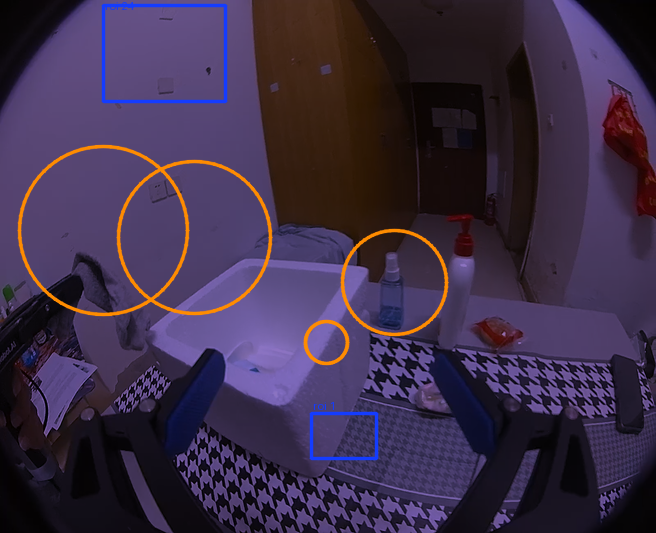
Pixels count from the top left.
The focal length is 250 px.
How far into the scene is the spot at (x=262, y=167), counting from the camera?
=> Approx. 57.8 inches
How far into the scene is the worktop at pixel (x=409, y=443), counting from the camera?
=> Approx. 9.0 inches
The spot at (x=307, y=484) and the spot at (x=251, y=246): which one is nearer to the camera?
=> The spot at (x=307, y=484)
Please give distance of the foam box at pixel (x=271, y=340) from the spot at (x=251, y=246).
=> Approx. 50.0 inches
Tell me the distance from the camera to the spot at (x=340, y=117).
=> Approx. 45.7 inches
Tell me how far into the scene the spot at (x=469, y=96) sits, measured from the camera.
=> Approx. 94.7 inches
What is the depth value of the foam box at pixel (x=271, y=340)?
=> Approx. 13.7 inches
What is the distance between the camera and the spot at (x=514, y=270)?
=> Approx. 74.7 inches
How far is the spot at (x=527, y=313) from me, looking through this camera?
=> Approx. 14.8 inches
